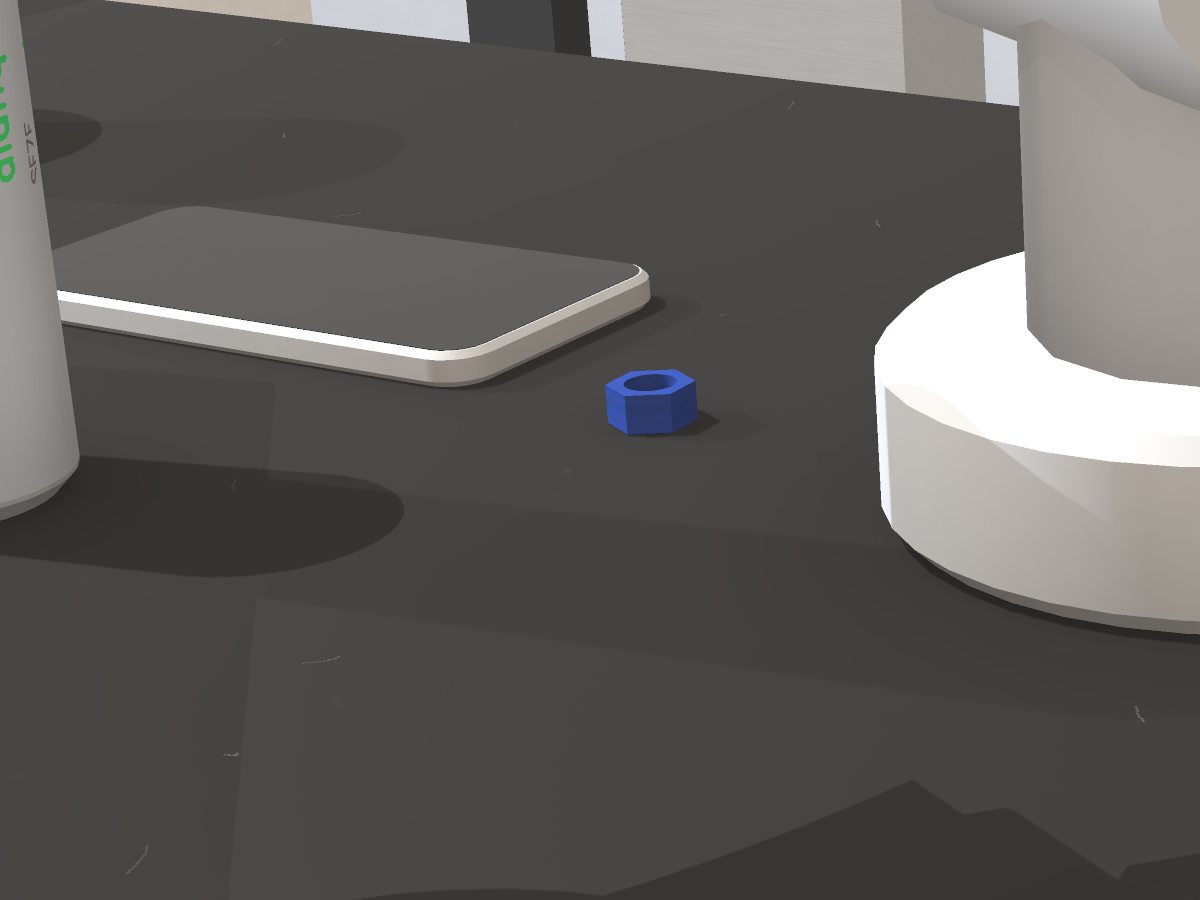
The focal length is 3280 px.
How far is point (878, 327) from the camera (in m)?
0.721
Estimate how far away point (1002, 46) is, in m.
4.059
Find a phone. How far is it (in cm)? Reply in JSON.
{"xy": [339, 294], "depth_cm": 74.9}
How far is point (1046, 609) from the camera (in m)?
0.558
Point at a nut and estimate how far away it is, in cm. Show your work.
Position in the image: (651, 402)
Opposite edges: (607, 404), (696, 400)
Size in pixels = √((696 - 607)² + (404 - 400)²) = 89 px
Real size ≈ 1.8 cm
Distance = focal length × real size / size in pixels = 3280 × 1.8 / 89 = 66.3 cm
